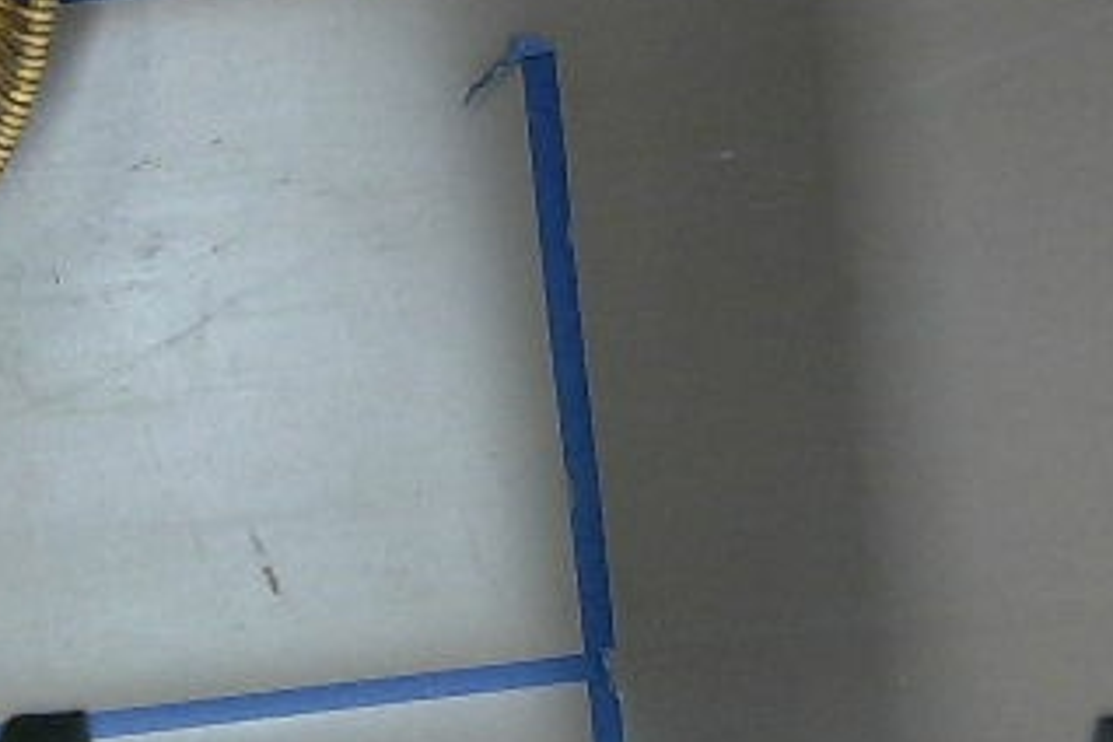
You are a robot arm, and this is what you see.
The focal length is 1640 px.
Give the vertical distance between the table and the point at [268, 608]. Approximately 0.0 cm.
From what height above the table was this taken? Approximately 46.4 cm.
